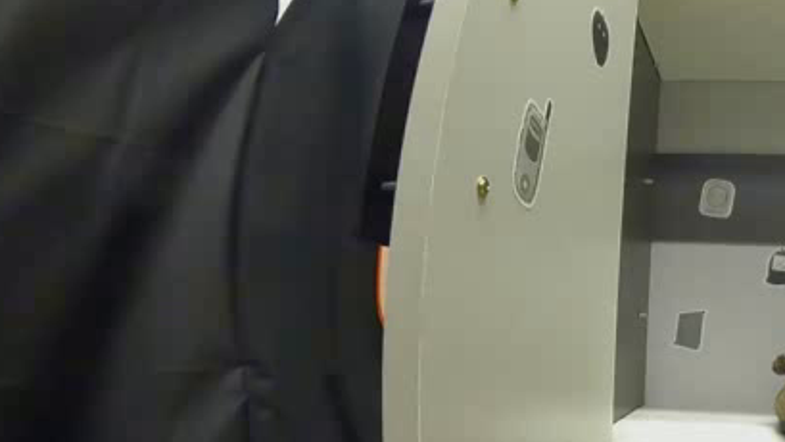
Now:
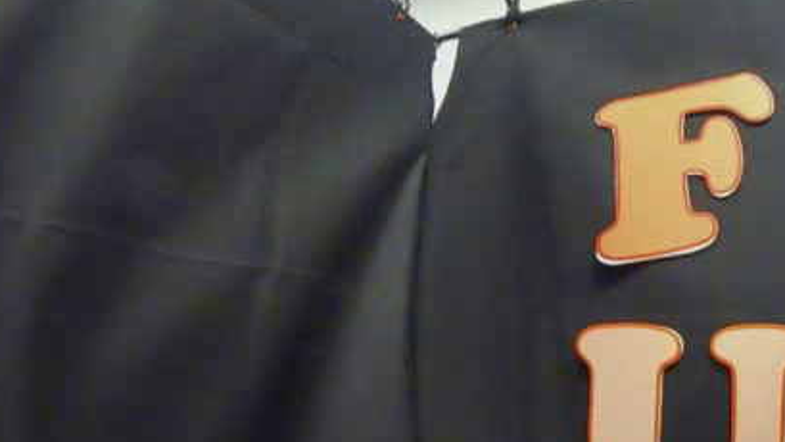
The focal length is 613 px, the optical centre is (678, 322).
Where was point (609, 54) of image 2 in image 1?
out of view
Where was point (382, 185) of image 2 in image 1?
[225, 76]
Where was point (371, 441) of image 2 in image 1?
[195, 295]
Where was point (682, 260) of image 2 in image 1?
hidden
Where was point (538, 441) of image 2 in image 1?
[339, 302]
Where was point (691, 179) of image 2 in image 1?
hidden
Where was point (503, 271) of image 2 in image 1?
[317, 153]
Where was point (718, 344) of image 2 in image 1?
hidden
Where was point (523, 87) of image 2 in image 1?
out of view
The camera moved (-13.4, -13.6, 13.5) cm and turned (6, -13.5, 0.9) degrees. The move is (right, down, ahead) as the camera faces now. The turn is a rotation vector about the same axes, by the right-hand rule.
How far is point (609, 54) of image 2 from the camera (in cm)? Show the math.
Match in image 1: out of view, so can't triangulate
Estimated depth ≈ 94.7 cm
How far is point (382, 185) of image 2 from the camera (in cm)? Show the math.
Match in image 1: (225, 76)
Lens distortion: too large to triangulate
Estimated depth ≈ 82.6 cm
